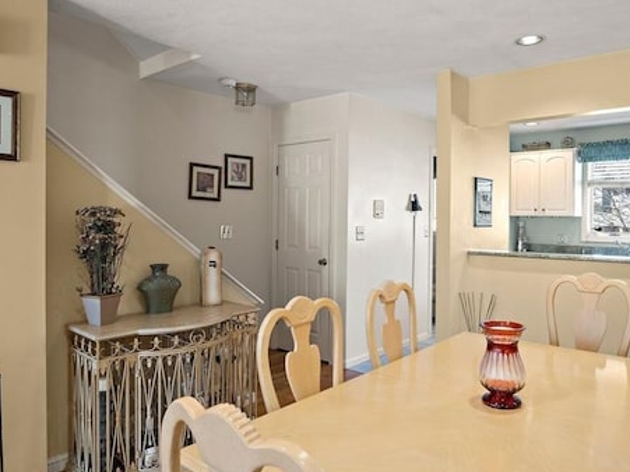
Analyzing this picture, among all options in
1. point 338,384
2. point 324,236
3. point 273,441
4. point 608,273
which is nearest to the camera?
point 273,441

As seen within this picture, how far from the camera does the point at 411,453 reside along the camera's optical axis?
1177mm

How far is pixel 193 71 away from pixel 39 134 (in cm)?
157

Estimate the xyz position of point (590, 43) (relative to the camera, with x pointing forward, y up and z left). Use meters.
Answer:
(2.89, 1.18, -1.69)

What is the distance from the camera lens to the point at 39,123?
7.92 feet

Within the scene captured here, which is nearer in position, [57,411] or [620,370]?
[620,370]

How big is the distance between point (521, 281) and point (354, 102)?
6.74 ft

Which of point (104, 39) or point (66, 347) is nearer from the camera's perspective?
point (66, 347)

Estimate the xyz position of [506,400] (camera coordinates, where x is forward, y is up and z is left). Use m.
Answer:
(1.45, -0.49, -0.58)

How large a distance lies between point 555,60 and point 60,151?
10.1 feet

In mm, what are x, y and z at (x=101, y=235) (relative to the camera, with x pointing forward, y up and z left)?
(2541, 5, 1059)

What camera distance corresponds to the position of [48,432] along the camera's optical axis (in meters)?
2.61

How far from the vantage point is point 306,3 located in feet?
8.09

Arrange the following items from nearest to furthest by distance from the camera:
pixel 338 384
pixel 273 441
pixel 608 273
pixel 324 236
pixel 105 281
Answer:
1. pixel 273 441
2. pixel 338 384
3. pixel 105 281
4. pixel 608 273
5. pixel 324 236

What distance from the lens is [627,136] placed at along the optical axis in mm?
4964

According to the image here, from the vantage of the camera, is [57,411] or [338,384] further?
[57,411]

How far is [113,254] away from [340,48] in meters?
1.81

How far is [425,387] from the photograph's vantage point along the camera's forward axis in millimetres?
1632

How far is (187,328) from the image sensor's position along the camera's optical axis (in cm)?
259

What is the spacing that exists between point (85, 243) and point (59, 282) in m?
0.28

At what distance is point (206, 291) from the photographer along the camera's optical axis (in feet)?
10.2

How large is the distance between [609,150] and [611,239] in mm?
957

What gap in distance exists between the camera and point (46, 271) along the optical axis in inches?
103
